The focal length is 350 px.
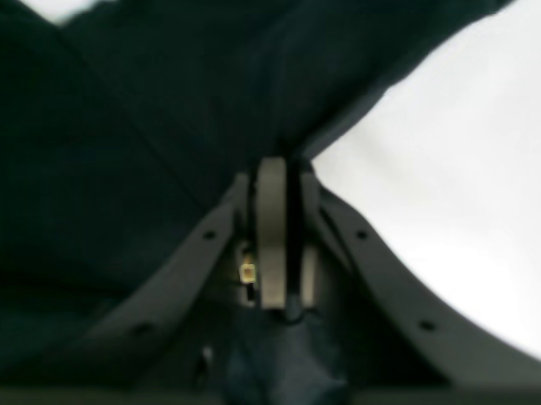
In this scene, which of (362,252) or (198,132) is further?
(198,132)

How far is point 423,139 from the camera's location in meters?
0.143

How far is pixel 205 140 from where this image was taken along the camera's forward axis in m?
0.152

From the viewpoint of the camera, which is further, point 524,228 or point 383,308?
point 524,228

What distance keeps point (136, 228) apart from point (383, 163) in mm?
118

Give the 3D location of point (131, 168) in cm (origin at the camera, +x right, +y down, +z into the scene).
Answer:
(-6.4, -1.6, 16.5)

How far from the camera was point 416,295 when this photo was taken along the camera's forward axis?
62 millimetres

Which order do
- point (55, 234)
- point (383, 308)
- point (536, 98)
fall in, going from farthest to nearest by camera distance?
point (55, 234)
point (536, 98)
point (383, 308)

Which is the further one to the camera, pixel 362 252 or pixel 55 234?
pixel 55 234

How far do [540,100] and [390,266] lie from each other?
4.38 inches

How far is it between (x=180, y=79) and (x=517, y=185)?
0.147m

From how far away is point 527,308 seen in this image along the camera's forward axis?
137 mm

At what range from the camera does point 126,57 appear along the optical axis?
15.7 cm

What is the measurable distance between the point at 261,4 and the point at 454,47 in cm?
7.9

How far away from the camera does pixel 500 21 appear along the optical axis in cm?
13.0

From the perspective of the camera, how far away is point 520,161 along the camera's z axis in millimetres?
133

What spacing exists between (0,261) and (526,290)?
0.252 m

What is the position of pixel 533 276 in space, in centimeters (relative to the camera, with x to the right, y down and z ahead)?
(10.7, 3.0, 13.6)

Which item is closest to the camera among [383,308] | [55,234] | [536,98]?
[383,308]

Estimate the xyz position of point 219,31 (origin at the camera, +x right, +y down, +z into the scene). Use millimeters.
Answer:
(-21, -71, 146)

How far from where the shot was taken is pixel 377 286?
6.5 centimetres

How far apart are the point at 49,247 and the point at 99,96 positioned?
8.0 centimetres

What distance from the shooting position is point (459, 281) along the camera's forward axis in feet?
0.473
